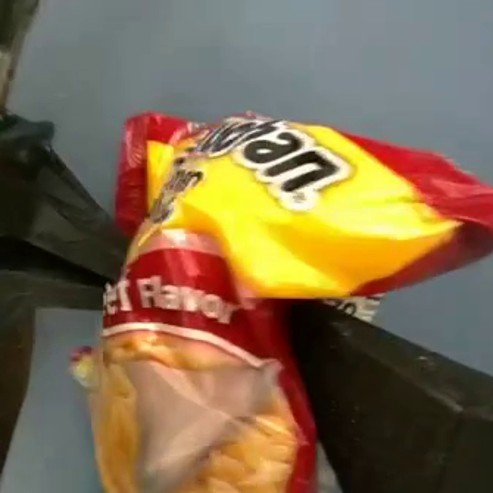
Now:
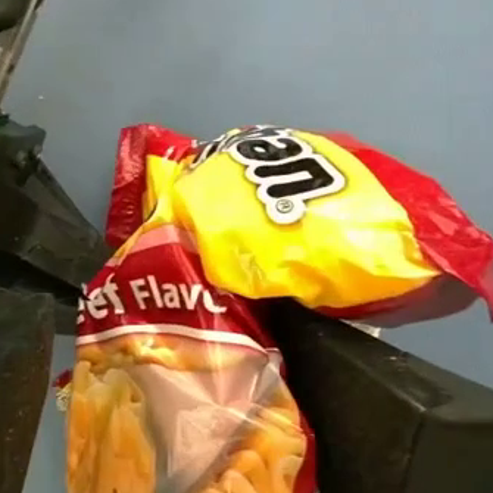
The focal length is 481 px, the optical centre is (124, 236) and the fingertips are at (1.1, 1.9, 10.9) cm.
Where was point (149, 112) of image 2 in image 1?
[156, 99]
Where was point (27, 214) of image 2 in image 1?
[32, 204]
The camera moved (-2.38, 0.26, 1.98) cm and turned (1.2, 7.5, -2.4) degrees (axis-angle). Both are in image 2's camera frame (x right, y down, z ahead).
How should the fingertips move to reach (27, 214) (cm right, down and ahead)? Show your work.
Same point in image 1: (32, 204)
Lens distortion: small
Without the rotation = (32, 204) rotated by (-1.2, -7.5, 2.4) degrees = (-34, 208)
Shift in x = -34 - 27 = -61 px
Pixels from centre = -34 - 124 = -158 px
Depth = (focal length * move right - pixels from centre * move ahead) / shift = (481 * (-2.38) - (-158) * 1.98) / (-61) = (-1144.78 - (-312.84)) / (-61) = -831.94 / (-61) = 13.6 cm
Right of the camera = (x - centre x) * depth / focal length = (27 - 124) * 13.6 / 481 = -2.7 cm
Down from the camera = (y - centre y) * depth / focal length = (214 - 236) * 13.6 / 481 = -0.6 cm
Offset = (right, down, depth) - fingertips = (-2.7, -0.6, 13.6) - (1.1, 1.9, 10.9) = (-3.8, -2.5, 2.7) cm
If I closed now, would that point be between the fingertips? no
